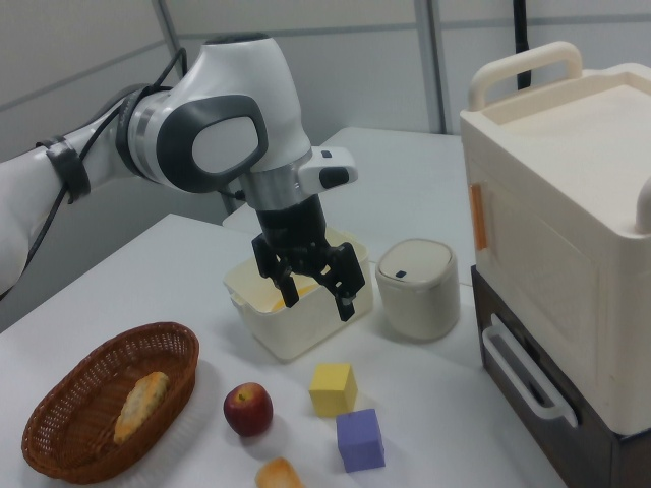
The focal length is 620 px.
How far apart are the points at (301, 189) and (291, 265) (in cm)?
12.3
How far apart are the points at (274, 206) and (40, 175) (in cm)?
23.2
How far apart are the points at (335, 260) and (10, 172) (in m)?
0.336
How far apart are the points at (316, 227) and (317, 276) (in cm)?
6.1
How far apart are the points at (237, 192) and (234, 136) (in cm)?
12.2
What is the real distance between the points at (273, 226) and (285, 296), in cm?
13.9
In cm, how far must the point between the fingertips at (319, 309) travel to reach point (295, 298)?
4.4
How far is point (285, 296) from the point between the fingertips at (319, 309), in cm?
4.9
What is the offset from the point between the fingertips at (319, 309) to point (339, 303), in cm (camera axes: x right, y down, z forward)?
2.4, -1.3, -5.0
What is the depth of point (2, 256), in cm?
48.6
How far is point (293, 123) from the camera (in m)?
0.643
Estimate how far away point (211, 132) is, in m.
0.569
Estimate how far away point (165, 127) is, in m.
0.562
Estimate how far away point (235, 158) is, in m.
0.590
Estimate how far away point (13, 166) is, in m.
0.571
